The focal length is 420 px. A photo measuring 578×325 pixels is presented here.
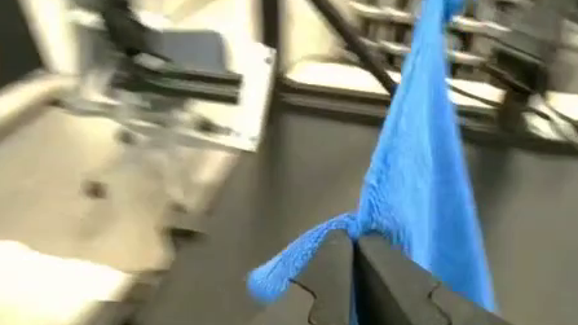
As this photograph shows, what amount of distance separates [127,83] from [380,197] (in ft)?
2.228

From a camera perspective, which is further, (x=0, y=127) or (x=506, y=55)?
(x=0, y=127)

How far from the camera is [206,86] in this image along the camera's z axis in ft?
2.225

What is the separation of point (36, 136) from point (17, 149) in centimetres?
10.9

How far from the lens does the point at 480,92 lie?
0.633 m

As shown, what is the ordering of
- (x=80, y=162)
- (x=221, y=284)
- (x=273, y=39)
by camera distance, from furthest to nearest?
(x=80, y=162) → (x=273, y=39) → (x=221, y=284)

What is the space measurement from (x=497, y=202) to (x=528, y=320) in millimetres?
156

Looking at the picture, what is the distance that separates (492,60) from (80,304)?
55.9 cm

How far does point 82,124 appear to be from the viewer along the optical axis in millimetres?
2074

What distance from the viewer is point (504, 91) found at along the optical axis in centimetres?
56.6

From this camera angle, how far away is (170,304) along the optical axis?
0.383m

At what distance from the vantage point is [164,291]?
1.293 ft

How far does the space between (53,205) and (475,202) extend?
1606 millimetres

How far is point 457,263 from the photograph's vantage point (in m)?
0.127

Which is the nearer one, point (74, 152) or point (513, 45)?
point (513, 45)

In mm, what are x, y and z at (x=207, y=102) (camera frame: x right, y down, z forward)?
(-128, -94, 677)

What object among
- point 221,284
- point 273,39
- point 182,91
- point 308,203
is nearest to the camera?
point 221,284

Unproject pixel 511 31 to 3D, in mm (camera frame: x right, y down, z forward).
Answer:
(283, -166, 522)

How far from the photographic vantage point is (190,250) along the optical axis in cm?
43.2

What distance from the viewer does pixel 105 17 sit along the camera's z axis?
2.109 feet

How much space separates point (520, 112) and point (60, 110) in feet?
7.169

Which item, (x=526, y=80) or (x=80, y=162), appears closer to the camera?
(x=526, y=80)

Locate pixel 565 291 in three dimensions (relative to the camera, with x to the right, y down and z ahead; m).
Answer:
(0.267, 0.125, 0.386)
